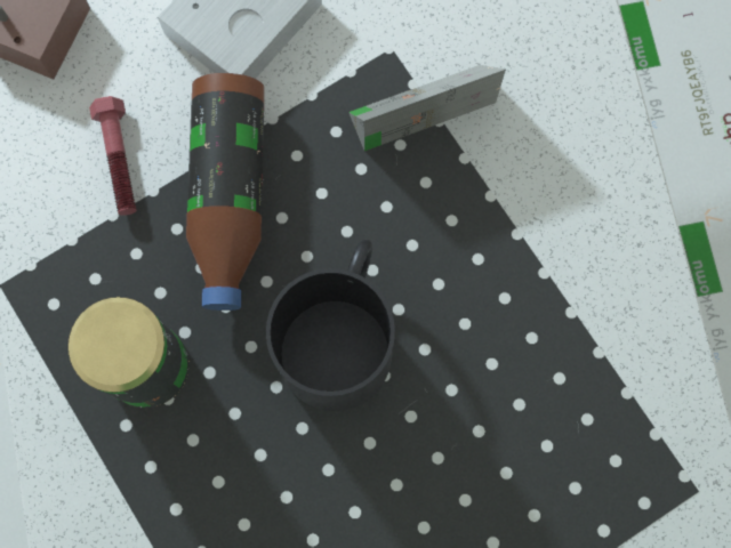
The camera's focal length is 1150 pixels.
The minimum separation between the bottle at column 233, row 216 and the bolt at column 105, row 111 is 5 centimeters.
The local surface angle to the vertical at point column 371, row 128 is 0°.
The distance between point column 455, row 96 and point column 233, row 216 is 20 centimeters.
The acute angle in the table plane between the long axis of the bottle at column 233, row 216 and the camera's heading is 1°.
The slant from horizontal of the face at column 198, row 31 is 0°.
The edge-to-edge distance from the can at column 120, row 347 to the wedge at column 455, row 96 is 21 centimeters.
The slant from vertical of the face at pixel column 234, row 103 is 72°.
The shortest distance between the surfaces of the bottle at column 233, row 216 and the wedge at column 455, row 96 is 7 centimeters.
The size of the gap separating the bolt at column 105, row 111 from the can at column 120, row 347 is 9 centimeters.
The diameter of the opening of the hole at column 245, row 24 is 3 centimeters.
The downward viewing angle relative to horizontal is 78°.
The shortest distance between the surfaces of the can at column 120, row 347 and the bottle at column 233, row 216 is 3 centimeters.
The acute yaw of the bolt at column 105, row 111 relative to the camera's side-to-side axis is 77°.
